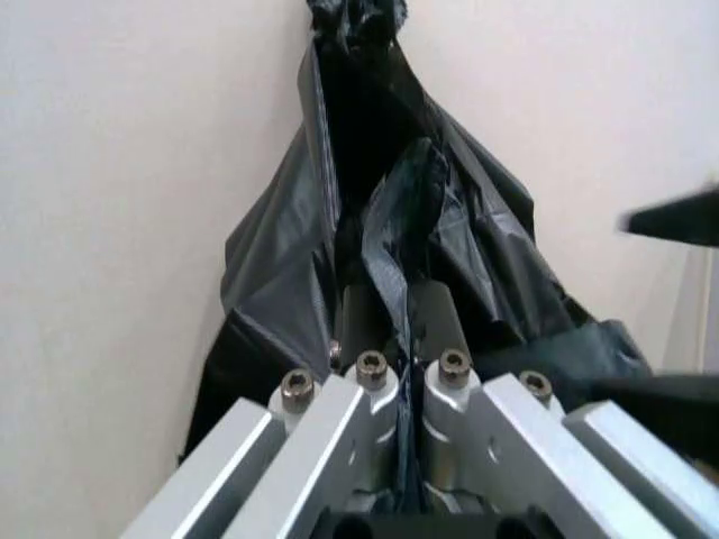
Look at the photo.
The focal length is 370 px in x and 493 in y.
(1) Find the distance between point (239,53) and the camera. Measure in cm.
Solution: Approximately 29.1 centimeters
(2) Find the distance between point (198,72) and the camera. Measure in cm.
Solution: Approximately 28.1 centimeters
(3) Find the distance between point (466,51) and the camera. Measure in cm.
Solution: Approximately 37.8 centimeters
(4) Find the distance between point (535,23) and the camera. Measure in cm.
Solution: Approximately 41.0 centimeters
(5) Find the distance between point (38,426) and the camera. Measure in cm.
Solution: Approximately 26.6 centimeters
(6) Find the distance between point (52,291) and the camera. Measure in cm.
Solution: Approximately 25.9 centimeters
(7) What's the z-distance of point (519,155) from the camera (cm)?
Solution: Approximately 42.4 centimeters
(8) Say how far point (52,291) is from point (519,155). Measure in cm.
Solution: Approximately 45.6 centimeters
